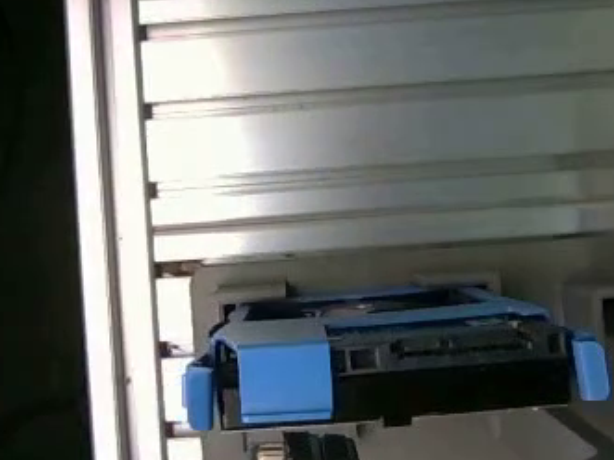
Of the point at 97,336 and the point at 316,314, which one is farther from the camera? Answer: Of the point at 316,314 and the point at 97,336, the camera is farther from the point at 97,336.
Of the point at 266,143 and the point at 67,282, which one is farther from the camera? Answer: Of the point at 67,282 and the point at 266,143, the camera is farther from the point at 67,282.
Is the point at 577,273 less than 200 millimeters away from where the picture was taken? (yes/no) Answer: no
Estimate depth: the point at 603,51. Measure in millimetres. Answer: Along the camera's viewing axis, the point at 603,51 is 367 millimeters out.
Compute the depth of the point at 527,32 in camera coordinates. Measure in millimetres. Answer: The camera sees the point at 527,32 at a depth of 366 millimeters.
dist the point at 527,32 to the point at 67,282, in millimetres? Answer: The straight-line distance between the point at 527,32 and the point at 67,282 is 989 millimeters.
